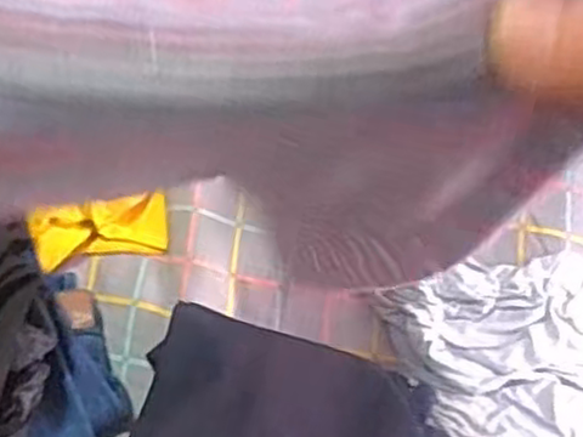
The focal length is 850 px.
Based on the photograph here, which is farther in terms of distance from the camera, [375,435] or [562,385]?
[562,385]

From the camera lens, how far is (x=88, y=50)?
7.27 inches

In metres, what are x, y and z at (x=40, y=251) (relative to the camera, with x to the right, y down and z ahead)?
(-0.236, 0.031, 0.786)

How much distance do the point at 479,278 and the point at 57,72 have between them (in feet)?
2.322

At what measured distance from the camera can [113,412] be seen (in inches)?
28.06

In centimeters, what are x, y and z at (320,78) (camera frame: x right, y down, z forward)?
(0.6, -3.0, 18.4)

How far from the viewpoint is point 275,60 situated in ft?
0.601

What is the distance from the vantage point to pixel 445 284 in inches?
32.84

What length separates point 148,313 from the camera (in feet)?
2.615

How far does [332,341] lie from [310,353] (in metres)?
0.094

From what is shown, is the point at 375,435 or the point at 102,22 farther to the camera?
the point at 375,435

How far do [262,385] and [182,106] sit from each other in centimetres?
56.5

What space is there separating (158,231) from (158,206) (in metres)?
0.024

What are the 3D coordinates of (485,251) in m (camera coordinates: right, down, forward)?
(0.192, 0.034, 0.866)

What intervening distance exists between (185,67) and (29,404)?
52.8 cm

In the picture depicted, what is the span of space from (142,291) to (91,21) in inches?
25.39

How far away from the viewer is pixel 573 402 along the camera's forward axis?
817mm

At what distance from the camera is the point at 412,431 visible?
73.8 centimetres

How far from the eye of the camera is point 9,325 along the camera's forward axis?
652 mm

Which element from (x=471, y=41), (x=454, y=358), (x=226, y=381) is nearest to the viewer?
(x=471, y=41)

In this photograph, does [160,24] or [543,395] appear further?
[543,395]

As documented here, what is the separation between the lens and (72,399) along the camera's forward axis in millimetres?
708

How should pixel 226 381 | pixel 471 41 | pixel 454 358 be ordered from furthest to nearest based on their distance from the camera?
pixel 454 358, pixel 226 381, pixel 471 41
